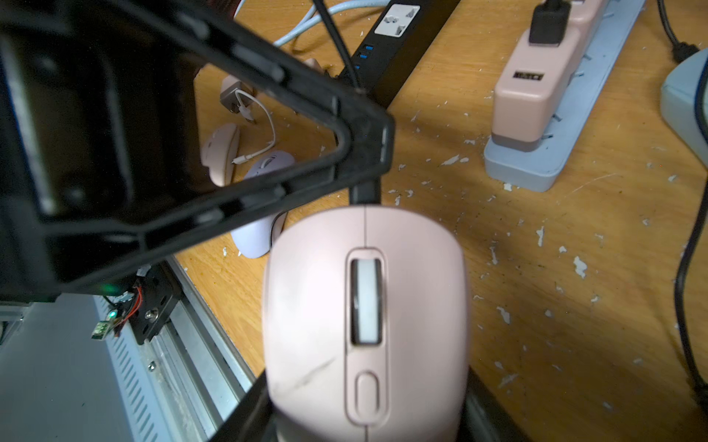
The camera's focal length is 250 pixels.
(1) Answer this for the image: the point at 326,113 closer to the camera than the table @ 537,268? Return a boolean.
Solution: True
